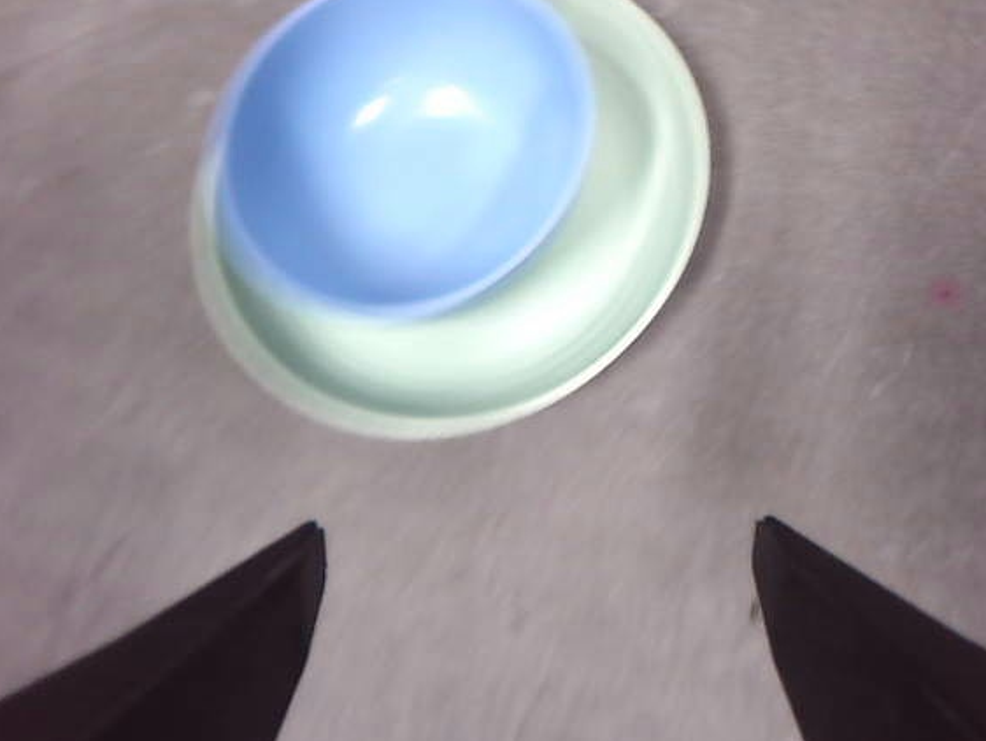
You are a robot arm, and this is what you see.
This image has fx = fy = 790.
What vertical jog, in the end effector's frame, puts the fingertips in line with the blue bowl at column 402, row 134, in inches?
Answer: up: 1.5
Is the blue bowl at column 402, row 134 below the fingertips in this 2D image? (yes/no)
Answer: No.
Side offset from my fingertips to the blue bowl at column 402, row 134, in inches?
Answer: left: 2.4
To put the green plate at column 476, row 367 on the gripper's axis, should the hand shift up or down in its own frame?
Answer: down
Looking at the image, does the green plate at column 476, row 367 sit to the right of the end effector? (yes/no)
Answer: No.
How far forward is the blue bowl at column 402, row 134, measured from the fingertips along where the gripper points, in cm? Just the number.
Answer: 25.6
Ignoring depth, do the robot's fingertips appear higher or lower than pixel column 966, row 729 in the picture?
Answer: Higher.
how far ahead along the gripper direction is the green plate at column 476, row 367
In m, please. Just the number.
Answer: 0.183
